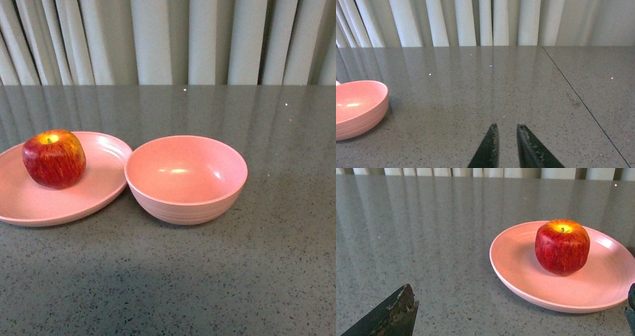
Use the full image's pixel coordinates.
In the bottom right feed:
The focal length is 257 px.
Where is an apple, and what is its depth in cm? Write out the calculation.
Pixel: (563, 247)
Edges: (562, 219), (562, 275)
Apparent size = 275 - 219 = 56 px
True size ~ 7.4 cm
Depth = focal length * true size / apparent size = 257 * 7.4 / 56 = 34.0 cm
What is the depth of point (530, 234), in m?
0.423
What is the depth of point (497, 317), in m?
0.285
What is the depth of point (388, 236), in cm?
43.7
